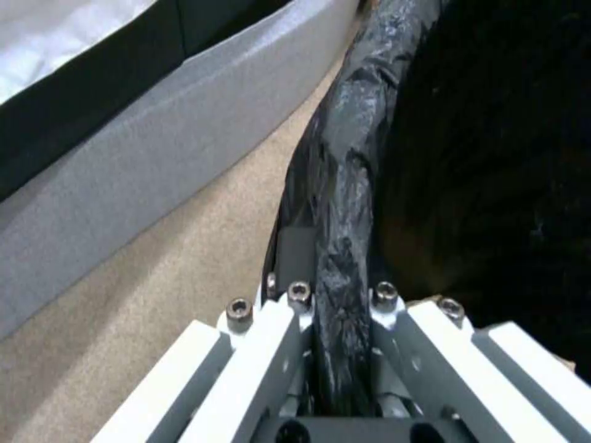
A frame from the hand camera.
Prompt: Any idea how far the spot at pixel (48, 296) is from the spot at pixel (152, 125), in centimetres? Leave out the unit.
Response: 24.5

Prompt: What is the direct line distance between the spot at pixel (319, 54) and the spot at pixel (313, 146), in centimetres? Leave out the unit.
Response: 64.1

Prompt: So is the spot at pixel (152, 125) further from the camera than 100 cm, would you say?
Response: no

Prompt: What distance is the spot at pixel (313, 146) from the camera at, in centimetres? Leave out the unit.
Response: 11.4

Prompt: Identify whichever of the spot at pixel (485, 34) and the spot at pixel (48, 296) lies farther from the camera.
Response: spot at pixel (48, 296)

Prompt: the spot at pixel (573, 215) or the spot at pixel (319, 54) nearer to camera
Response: spot at pixel (573, 215)

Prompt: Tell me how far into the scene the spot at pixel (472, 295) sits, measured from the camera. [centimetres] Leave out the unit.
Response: 23.5

